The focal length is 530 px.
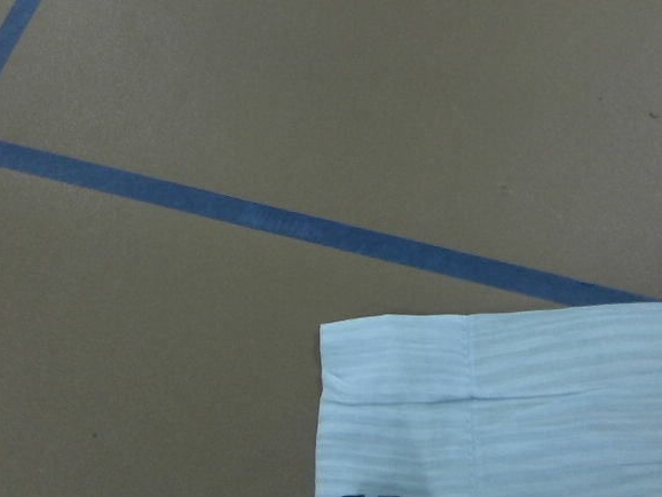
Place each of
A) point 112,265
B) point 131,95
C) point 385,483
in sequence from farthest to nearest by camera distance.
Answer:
point 131,95 → point 112,265 → point 385,483

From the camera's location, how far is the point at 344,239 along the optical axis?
0.19 metres

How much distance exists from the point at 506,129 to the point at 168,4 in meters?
0.15

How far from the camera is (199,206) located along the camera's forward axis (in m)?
0.19

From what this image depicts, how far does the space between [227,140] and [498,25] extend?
4.83 inches

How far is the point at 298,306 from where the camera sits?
0.588 ft

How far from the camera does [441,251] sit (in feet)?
0.61

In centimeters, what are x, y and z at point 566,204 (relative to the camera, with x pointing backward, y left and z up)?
(-19.3, -8.6, 1.6)

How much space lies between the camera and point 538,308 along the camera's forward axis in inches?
7.08

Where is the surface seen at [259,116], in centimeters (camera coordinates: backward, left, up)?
(-20.4, 2.7, 5.1)

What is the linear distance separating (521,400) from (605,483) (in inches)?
1.29

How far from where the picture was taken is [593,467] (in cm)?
16.0

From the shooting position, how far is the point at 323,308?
0.18 m

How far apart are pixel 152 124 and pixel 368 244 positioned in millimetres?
94

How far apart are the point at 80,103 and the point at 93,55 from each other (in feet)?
0.07

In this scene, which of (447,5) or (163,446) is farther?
(447,5)

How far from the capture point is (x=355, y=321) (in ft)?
0.57

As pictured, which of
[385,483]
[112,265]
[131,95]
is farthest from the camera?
[131,95]

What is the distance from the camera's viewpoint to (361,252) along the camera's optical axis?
0.19 m

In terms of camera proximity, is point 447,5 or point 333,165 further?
point 447,5

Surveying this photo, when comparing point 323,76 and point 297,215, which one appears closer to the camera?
point 297,215

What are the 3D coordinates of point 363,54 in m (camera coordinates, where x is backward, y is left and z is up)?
(-0.215, -0.013, 0.079)

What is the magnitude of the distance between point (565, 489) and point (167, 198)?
16.0 centimetres
